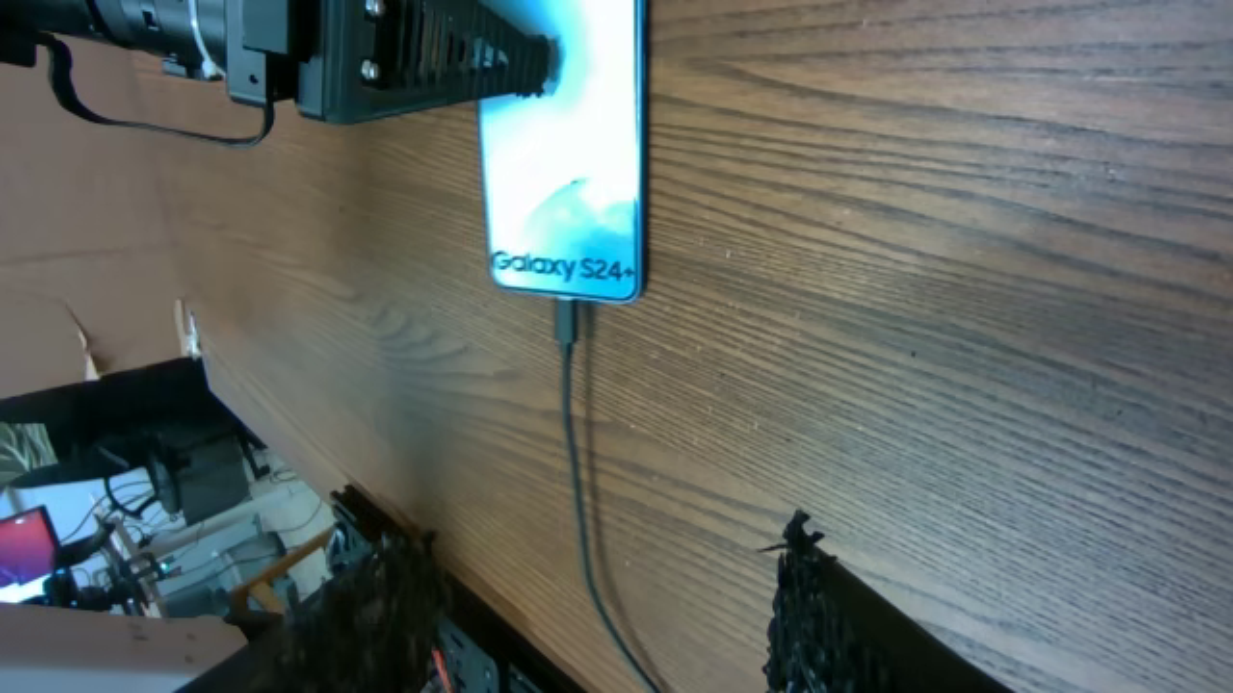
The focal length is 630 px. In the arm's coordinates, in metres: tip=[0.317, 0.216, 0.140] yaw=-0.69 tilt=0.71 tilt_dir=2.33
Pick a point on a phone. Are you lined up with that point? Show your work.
Phone: pixel (563, 154)
Spot straight below the gripper: (913, 332)
Error right in the picture ≈ -0.150 m
Error up in the picture ≈ 0.050 m
Picture right, in the arm's axes = (cos(yaw), sin(yaw)) = (cos(-0.69), sin(-0.69)) = (0.771, -0.637)
Picture up, in the arm's axes = (-sin(yaw), cos(yaw)) = (0.637, 0.771)
Move = error right × picture right + error up × picture up = -0.150 × (0.771, -0.637) + 0.050 × (0.637, 0.771) = (-0.084, 0.134) m
New position = tip + move = (0.317, 0.216) + (-0.084, 0.134) = (0.233, 0.350) m
Length of the move = √((-0.084)² + 0.134²) = 0.158 m
Lined up (within 0.02 m)? 0.158 ≥ 0.02, so no
